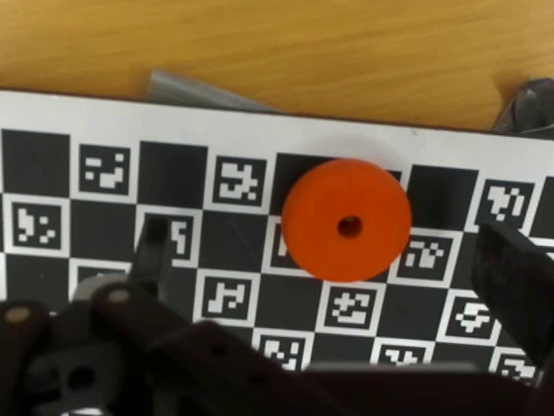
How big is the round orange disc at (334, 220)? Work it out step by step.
True span ≈ 3.7 cm
Edge pixels: (281, 220), (411, 220)
Span in the image = 411 - 281 = 130 px
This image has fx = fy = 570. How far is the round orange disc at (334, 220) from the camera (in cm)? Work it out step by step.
Depth = focal length × true span / span in the image = 570 × 3.7 / 130 = 16.2 cm
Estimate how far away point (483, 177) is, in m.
0.166
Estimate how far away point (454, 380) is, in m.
0.094
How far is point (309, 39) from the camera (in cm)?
17.5
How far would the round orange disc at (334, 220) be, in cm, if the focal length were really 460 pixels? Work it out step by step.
Depth = focal length × true span / span in the image = 460 × 3.7 / 130 = 13.1 cm
